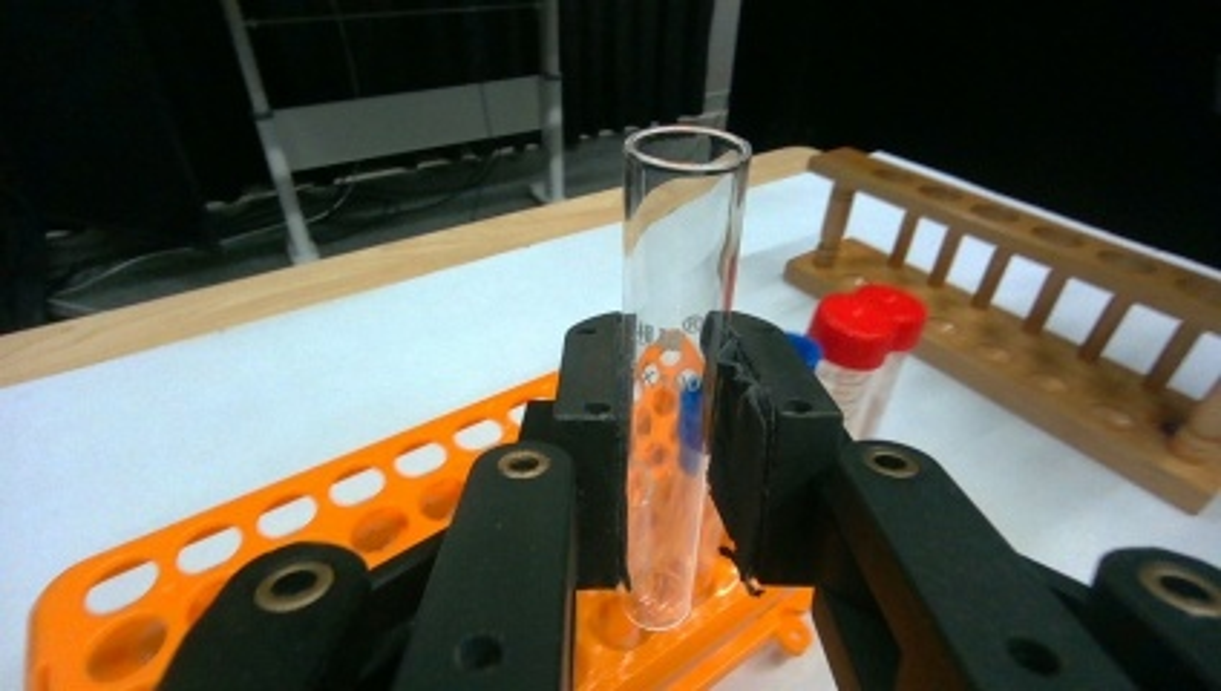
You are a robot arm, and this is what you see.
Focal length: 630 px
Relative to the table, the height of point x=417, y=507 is 5 centimetres.
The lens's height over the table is 21 centimetres.
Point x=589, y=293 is 0 centimetres above the table.
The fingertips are 14 centimetres off the table.
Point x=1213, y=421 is 4 centimetres above the table.
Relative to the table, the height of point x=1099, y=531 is 0 centimetres.
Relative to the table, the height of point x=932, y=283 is 2 centimetres.
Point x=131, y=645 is 4 centimetres above the table.
